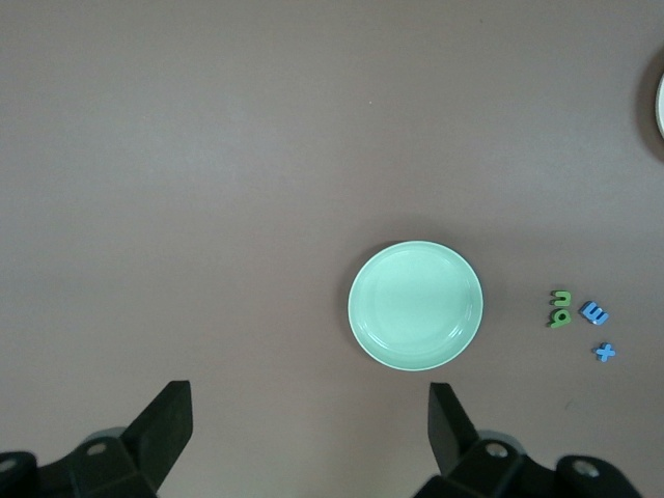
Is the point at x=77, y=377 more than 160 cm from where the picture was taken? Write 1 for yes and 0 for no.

0

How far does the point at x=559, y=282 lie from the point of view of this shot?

about 61.5 cm

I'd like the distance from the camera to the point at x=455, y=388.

about 64.3 cm

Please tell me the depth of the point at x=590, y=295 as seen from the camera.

about 61.7 cm

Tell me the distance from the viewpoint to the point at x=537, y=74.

about 56.6 cm

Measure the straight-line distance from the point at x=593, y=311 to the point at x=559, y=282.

about 7.1 cm

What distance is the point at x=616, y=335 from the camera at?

about 62.7 cm

